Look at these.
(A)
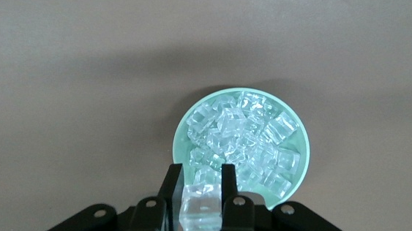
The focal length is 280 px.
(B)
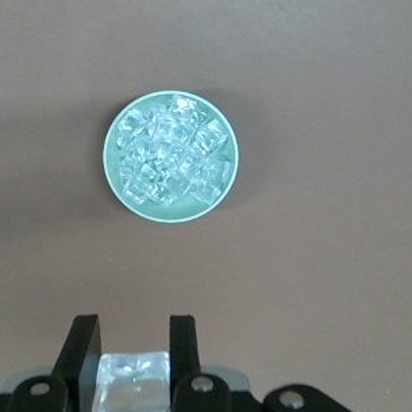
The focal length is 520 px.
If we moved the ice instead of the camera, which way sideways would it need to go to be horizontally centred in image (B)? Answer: Right
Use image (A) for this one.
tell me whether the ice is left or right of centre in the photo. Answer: Right
